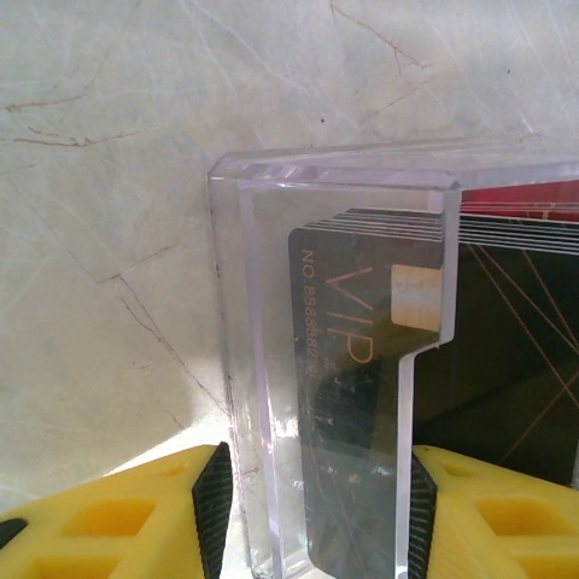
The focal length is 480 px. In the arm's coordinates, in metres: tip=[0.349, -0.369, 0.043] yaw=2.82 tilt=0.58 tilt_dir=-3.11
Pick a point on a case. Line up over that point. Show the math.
Case: at (270, 193)
Spot straight below the gripper: (274, 430)
Error right in the picture ≈ 0.003 m
Error up in the picture ≈ 0.052 m
Picture right, in the arm's axes = (cos(yaw), sin(yaw)) = (cos(2.82), sin(2.82)) = (-0.949, 0.316)
Picture up, in the arm's axes = (-sin(yaw), cos(yaw)) = (-0.316, -0.949)
Move = error right × picture right + error up × picture up = 0.003 × (-0.949, 0.316) + 0.052 × (-0.316, -0.949) = (-0.019, -0.048) m
Target = tip + move = (0.349, -0.369) + (-0.019, -0.048) = (0.330, -0.417) m
Length of the move = √((-0.019)² + (-0.048)²) = 0.052 m
Already lined up (within 0.02 m)? 0.052 ≥ 0.02, so no
